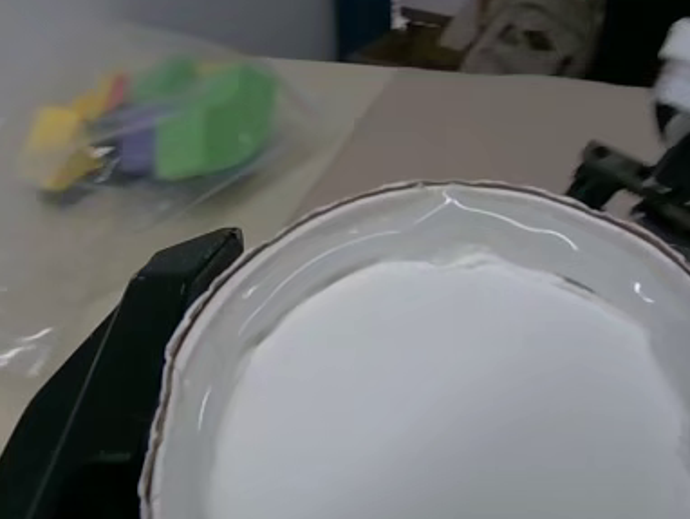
### What's the 3D distance pixel (620, 328) to pixel (307, 476)?
3.3 cm

### What's the depth to pixel (139, 87)?
57.4 cm

### Where along the depth axis is pixel (586, 263), counting from the camera?
7.3 cm

### how far between pixel (586, 263) and pixel (629, 373)
1.2 cm

### Checking: how far is pixel (139, 87) from pixel (149, 73)?
2.4 cm

### Tell me the distance from the camera to pixel (620, 328).
7.1 cm

### Does the camera see pixel (149, 73) from a shorter distance than pixel (307, 476)? Reply YES or NO.
NO

